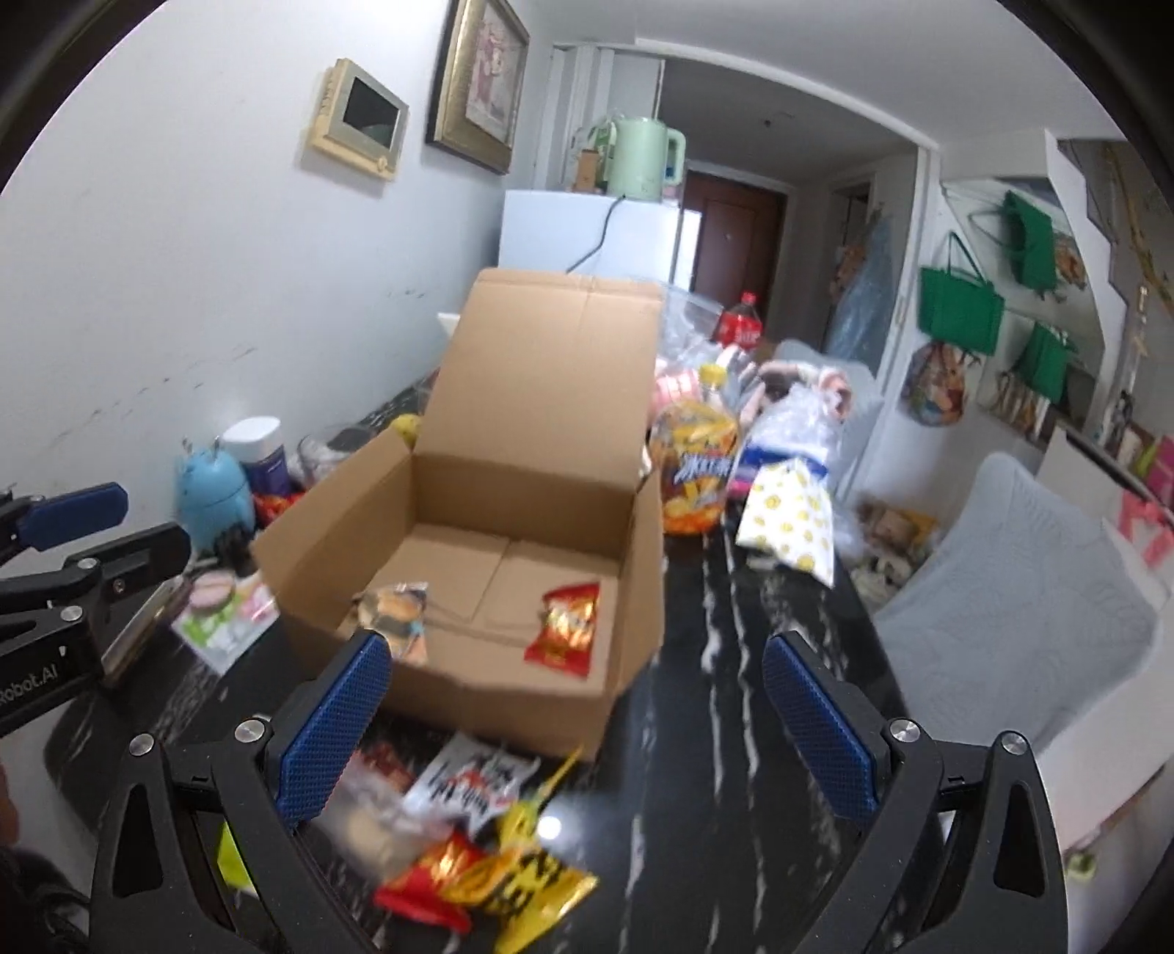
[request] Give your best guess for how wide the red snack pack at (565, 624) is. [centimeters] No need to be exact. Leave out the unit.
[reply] 5
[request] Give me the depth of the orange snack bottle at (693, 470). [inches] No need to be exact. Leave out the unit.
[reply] 19
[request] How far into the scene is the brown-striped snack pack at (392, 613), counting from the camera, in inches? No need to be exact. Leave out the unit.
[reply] 13
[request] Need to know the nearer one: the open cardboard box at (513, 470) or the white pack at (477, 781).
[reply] white pack
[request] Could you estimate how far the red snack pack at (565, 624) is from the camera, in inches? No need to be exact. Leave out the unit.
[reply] 14
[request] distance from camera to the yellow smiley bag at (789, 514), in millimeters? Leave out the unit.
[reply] 509
